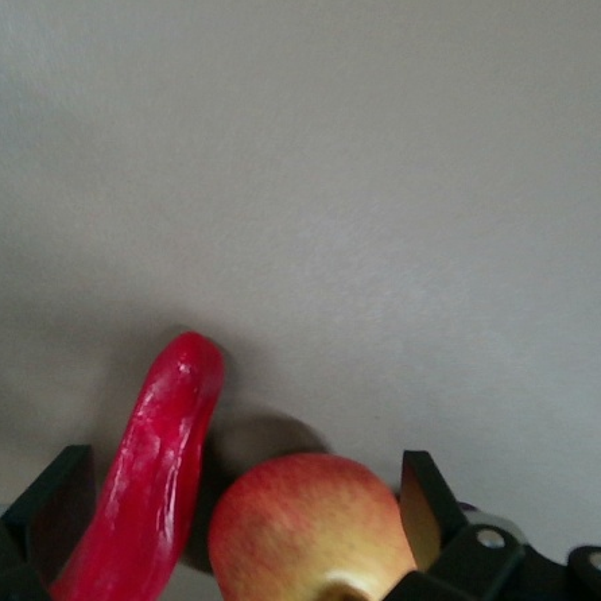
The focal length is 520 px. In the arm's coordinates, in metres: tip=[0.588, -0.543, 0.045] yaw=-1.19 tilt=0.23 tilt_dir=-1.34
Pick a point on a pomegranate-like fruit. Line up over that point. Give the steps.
Pomegranate-like fruit: at (305, 526)
Where the gripper would land: (228, 420)
Error right in the image ≈ 0.018 m
Error up in the image ≈ -0.018 m
Image right, in the arm's axes = (cos(yaw), sin(yaw)) = (cos(-1.19), sin(-1.19)) = (0.372, -0.928)
Image up, in the arm's axes = (-sin(yaw), cos(yaw)) = (0.928, 0.372)
Move = error right × image right + error up × image up = 0.018 × (0.372, -0.928) + (-0.018) × (0.928, 0.372) = (-0.010, -0.023) m
Goal = tip + move = (0.588, -0.543) + (-0.010, -0.023) = (0.578, -0.566) m
Length of the move = √((-0.010)² + (-0.023)²) = 0.025 m
Lined up before the move (within 0.02 m)? 0.025 ≥ 0.02, so no
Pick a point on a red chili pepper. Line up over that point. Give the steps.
Red chili pepper: at (148, 473)
Where the gripper would land: (228, 420)
Error right in the image ≈ -0.032 m
Error up in the image ≈ -0.004 m
Image right, in the arm's axes = (cos(yaw), sin(yaw)) = (cos(-1.19), sin(-1.19)) = (0.372, -0.928)
Image up, in the arm's axes = (-sin(yaw), cos(yaw)) = (0.928, 0.372)
Move = error right × image right + error up × image up = -0.032 × (0.372, -0.928) + (-0.004) × (0.928, 0.372) = (-0.016, 0.028) m
Goal = tip + move = (0.588, -0.543) + (-0.016, 0.028) = (0.572, -0.515) m
Length of the move = √((-0.016)² + 0.028²) = 0.032 m
Lined up before the move (within 0.02 m)? 0.032 ≥ 0.02, so no
